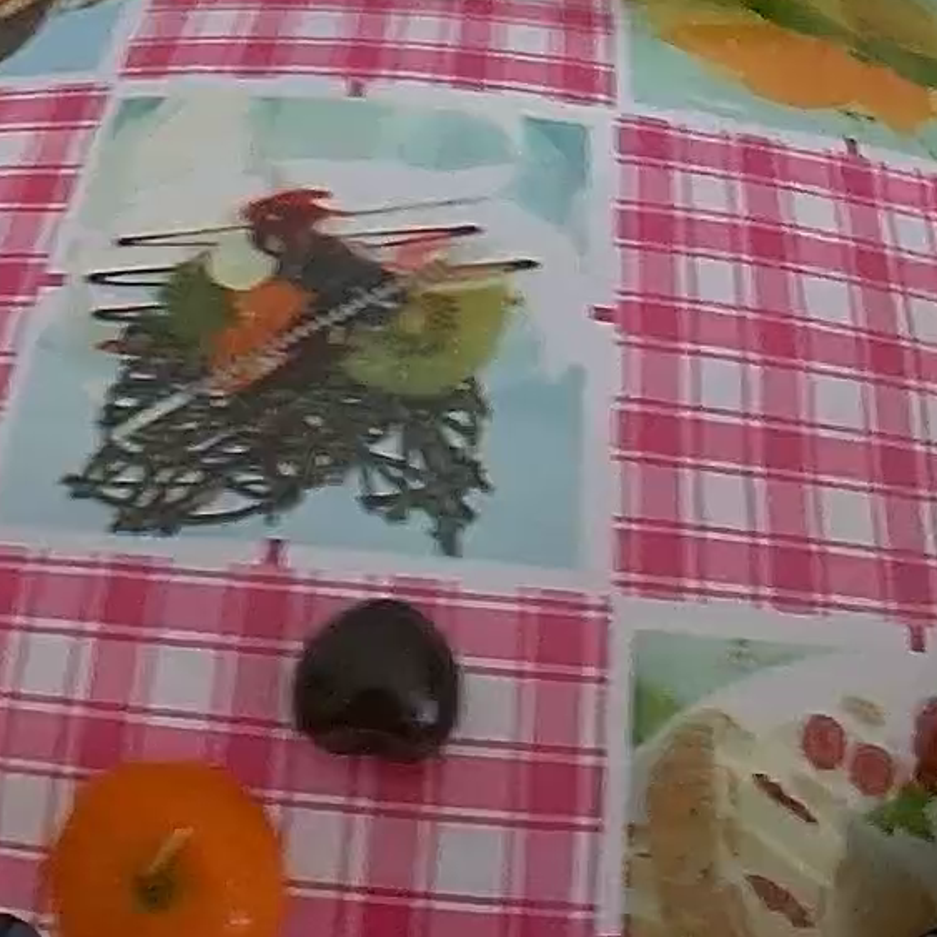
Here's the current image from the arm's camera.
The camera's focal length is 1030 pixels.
Q1. Give me the width of the loose cherry, please. Use cm.
A1. about 2.6cm

Q2. In three-dimensional space, how far apart are the loose cherry at [375, 681] and the loose mandarin at [163, 902] (cm)?
A2. about 4.6cm

